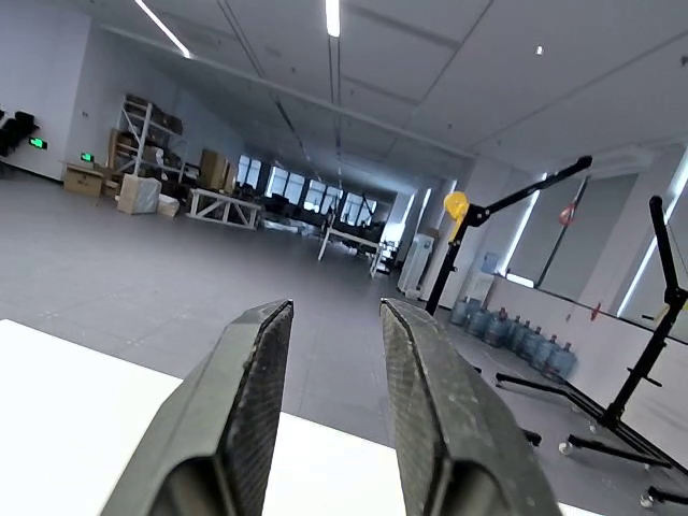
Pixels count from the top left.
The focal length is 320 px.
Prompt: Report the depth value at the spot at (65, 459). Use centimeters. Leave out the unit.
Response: 29.7

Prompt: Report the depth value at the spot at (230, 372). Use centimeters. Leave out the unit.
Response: 6.4

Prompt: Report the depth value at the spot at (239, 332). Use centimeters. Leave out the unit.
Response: 7.3

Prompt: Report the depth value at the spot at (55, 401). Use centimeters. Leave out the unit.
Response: 35.7

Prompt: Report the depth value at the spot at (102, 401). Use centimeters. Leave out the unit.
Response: 38.0

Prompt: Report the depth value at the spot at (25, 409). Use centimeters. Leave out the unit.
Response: 33.4

